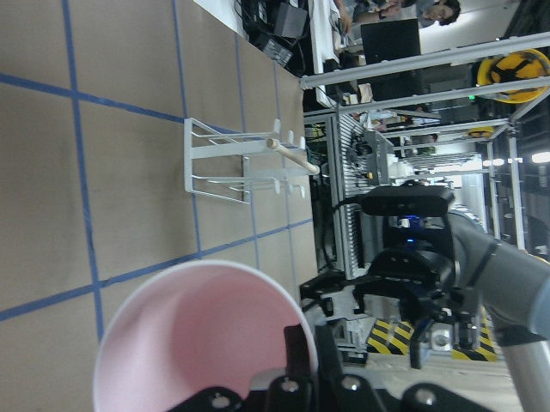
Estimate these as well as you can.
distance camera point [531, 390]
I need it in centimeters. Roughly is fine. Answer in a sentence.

The camera is separated from point [531, 390] by 41 centimeters.

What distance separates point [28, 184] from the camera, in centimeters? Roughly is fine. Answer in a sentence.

Looking through the camera, point [28, 184] is about 42 centimeters away.

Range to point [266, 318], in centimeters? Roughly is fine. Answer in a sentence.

Looking through the camera, point [266, 318] is about 21 centimeters away.

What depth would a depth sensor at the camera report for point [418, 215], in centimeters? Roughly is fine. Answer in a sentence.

Measured from the camera, point [418, 215] is 38 centimeters away.

